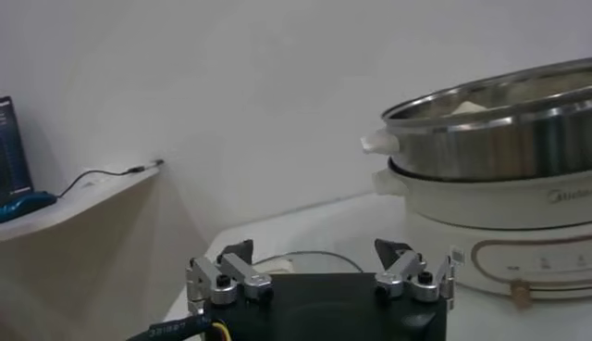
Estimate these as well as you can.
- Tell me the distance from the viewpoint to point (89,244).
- About 840 mm
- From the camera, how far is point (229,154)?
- About 763 mm
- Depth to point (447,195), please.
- About 335 mm
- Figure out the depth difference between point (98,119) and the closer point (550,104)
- About 494 mm
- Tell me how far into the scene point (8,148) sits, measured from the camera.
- About 743 mm
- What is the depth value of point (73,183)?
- About 725 mm
